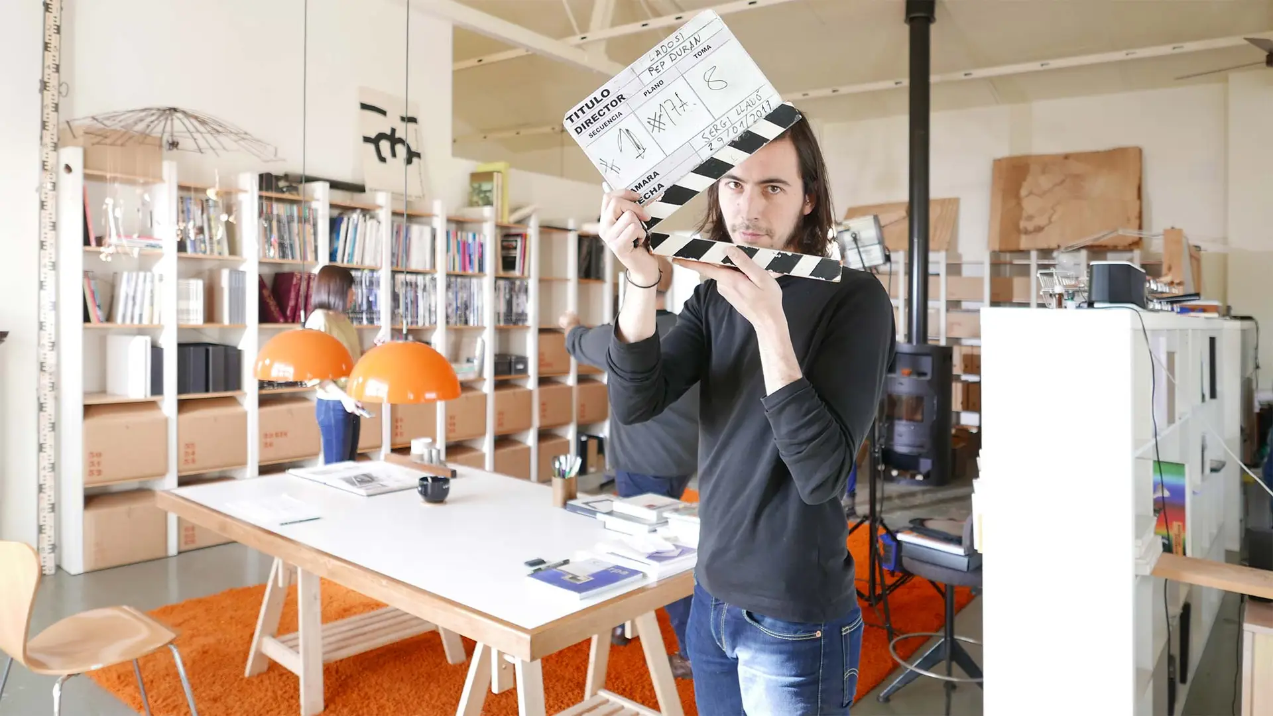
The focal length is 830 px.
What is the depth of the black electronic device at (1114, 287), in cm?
232.4
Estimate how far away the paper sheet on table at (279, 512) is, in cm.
299.0
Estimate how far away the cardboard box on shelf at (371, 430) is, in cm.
573.8
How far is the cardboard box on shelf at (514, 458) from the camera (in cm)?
680.9
